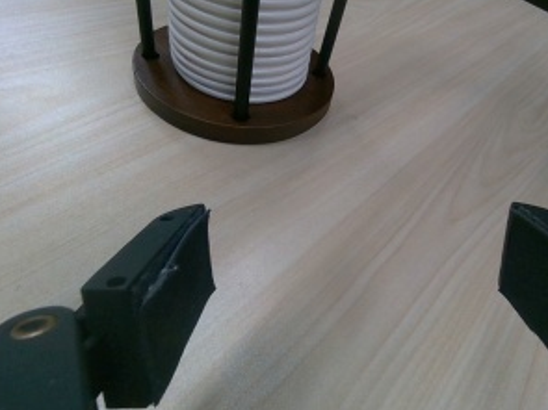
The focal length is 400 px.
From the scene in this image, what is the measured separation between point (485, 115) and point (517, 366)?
0.179 metres

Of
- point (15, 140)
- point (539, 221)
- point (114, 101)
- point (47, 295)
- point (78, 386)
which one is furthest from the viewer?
point (114, 101)

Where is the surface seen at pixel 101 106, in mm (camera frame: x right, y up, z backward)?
(-82, 47, -201)

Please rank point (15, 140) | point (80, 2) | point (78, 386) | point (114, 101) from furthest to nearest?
1. point (80, 2)
2. point (114, 101)
3. point (15, 140)
4. point (78, 386)

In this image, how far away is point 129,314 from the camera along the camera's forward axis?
6.4 centimetres

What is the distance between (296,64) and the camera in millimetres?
200

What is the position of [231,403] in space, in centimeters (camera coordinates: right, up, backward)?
(-1.3, -6.0, -12.4)

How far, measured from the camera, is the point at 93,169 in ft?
0.575

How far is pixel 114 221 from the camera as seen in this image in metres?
0.160

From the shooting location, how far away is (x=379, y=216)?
0.603 ft

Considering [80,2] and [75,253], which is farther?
[80,2]

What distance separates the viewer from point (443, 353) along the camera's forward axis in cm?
14.3

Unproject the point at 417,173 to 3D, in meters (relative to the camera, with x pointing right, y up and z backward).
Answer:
(0.076, 0.017, -0.208)

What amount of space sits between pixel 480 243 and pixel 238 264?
114 millimetres

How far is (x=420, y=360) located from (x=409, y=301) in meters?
0.024

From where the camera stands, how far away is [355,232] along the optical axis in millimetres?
175

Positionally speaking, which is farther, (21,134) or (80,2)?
(80,2)

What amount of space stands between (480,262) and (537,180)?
0.294ft

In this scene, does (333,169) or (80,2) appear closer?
(333,169)

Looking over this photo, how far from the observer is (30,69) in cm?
21.1

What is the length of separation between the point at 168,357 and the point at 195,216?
1.18 inches

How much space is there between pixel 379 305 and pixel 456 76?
0.218m

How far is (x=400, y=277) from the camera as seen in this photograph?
163mm
